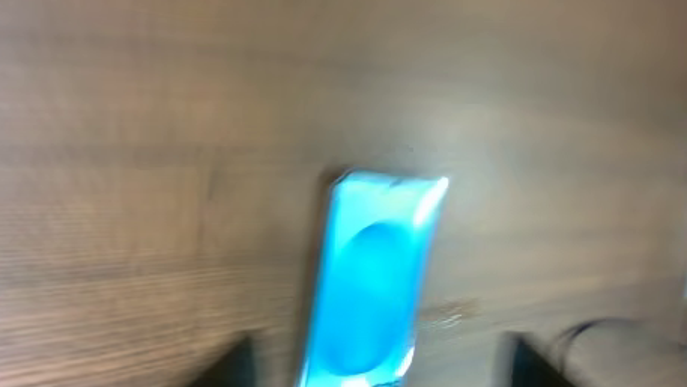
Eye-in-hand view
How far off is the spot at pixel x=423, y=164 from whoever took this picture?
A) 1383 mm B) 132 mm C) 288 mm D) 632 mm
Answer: C)
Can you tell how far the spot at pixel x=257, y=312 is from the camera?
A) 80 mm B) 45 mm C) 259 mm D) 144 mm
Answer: C)
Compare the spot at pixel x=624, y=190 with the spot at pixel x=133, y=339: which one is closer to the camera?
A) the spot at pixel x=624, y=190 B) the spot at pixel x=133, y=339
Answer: B)
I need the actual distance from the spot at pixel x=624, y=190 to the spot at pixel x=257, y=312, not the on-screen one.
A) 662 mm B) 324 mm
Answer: B)
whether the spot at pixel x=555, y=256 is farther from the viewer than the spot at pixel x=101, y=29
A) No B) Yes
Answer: B)
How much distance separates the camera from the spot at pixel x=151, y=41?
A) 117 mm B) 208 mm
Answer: B)
